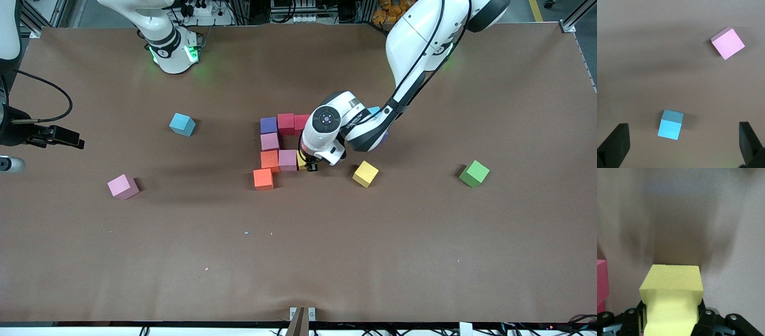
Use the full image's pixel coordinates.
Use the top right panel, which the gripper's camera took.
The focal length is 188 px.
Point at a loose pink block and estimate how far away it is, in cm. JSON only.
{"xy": [728, 43], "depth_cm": 47.8}
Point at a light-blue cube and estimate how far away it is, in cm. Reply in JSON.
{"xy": [671, 124], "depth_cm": 54.7}
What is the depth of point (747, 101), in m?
0.58
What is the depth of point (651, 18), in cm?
52.6
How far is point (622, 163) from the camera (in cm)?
65.6
